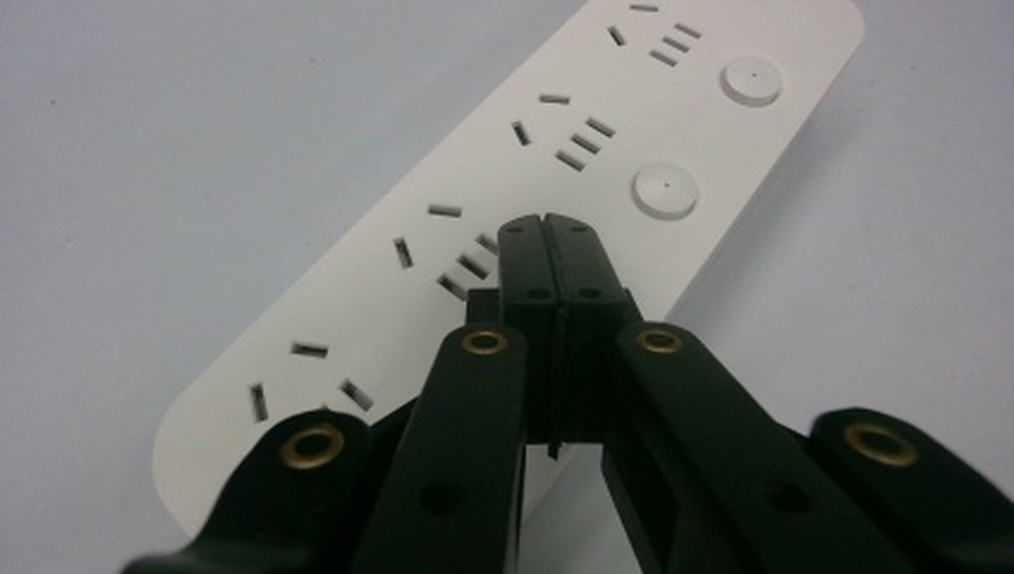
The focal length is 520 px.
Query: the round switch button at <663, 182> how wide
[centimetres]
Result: 1.5 cm
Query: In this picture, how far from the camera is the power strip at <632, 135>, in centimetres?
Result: 13.1 cm
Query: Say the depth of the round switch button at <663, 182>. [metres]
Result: 0.123 m
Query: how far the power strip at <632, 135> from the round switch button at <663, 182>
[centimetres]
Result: 1.7 cm
